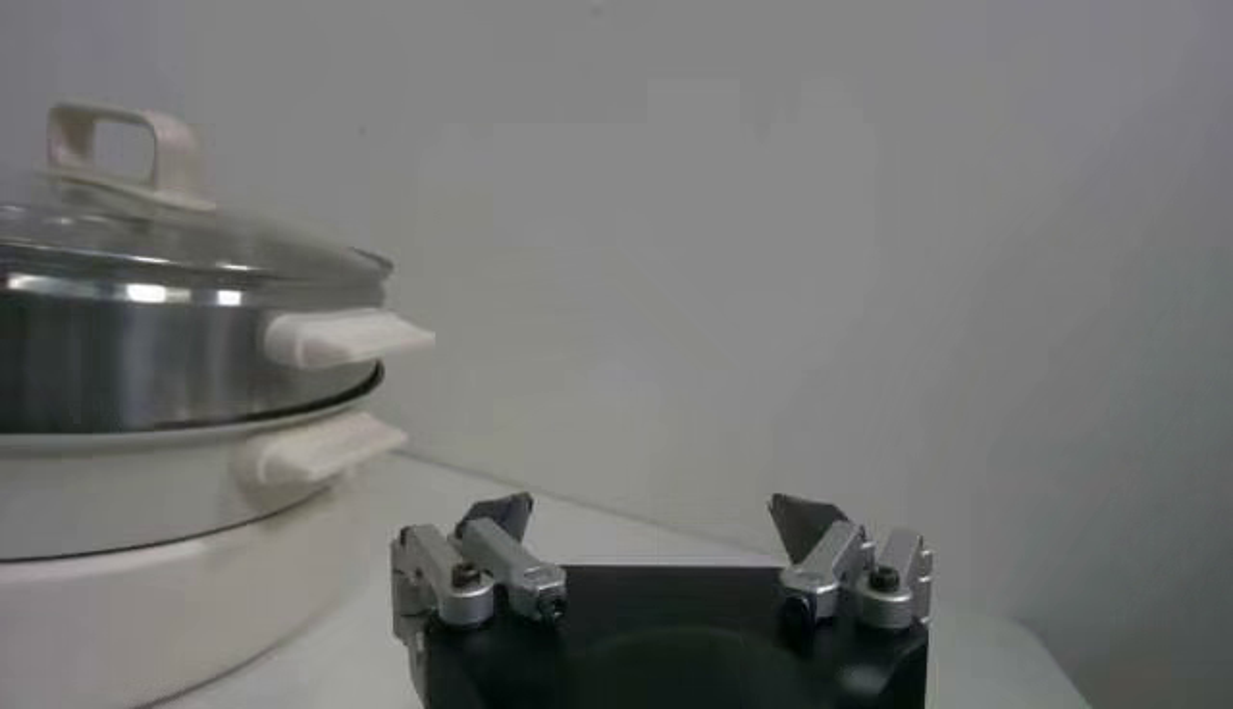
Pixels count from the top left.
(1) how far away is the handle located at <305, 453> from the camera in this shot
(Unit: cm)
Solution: Approximately 30.8 cm.
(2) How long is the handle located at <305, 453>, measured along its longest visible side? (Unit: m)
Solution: Approximately 0.089 m.
